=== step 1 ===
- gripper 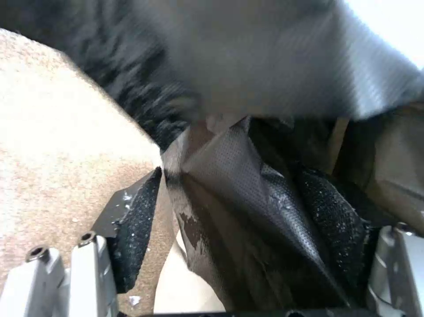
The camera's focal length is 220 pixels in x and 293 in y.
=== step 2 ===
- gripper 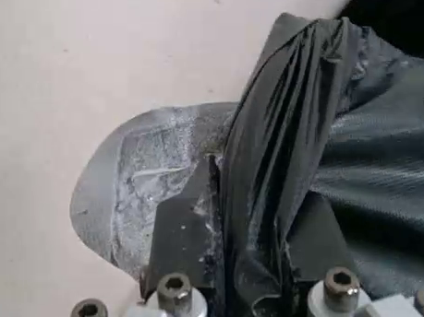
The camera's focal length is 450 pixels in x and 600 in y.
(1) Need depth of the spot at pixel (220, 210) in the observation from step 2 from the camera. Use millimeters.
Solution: Around 133 mm.
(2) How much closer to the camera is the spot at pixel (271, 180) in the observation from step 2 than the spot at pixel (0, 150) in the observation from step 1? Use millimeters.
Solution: 149 mm.
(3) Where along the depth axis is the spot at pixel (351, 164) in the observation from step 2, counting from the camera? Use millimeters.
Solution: Around 151 mm.
